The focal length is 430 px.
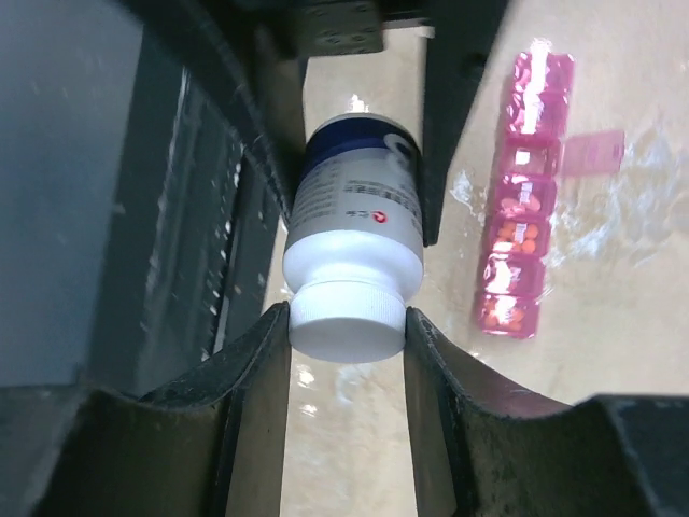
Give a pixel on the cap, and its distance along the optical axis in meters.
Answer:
[347, 335], 0.134 meters

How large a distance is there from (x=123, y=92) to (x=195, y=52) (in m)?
0.305

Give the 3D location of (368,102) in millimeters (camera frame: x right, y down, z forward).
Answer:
(12, -129, 337)

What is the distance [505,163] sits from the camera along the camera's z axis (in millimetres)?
316

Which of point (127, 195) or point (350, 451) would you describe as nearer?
point (350, 451)

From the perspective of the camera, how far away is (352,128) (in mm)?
161

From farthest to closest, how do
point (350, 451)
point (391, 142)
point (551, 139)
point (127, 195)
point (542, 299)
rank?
point (127, 195)
point (350, 451)
point (542, 299)
point (551, 139)
point (391, 142)

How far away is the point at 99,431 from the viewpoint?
3.4 cm

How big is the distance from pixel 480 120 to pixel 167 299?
29.6 centimetres

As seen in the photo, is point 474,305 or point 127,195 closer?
point 474,305

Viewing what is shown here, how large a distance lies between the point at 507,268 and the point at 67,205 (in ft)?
1.247

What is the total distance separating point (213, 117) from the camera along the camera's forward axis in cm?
35.5

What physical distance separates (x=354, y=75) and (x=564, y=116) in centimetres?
16.1

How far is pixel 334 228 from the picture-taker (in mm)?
137

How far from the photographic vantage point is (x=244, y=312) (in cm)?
35.8

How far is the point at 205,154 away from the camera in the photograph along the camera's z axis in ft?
1.169

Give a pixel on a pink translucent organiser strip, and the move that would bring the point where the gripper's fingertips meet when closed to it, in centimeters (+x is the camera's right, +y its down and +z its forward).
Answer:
(522,206), offset (12.0, -5.9, 14.7)

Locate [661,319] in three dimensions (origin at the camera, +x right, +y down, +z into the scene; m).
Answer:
(0.220, 0.039, 0.298)

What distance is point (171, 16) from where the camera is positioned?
0.111m
